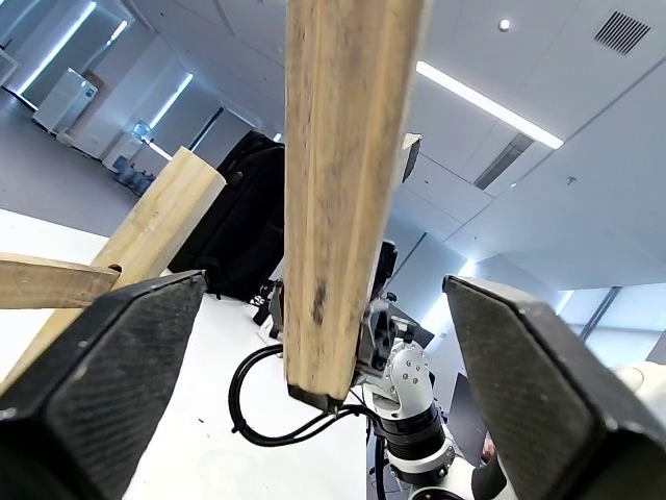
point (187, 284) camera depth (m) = 0.086
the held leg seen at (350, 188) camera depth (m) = 0.112
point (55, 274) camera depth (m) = 0.166
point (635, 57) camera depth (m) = 1.551
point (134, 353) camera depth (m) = 0.064
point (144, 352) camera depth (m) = 0.068
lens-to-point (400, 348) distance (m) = 0.310
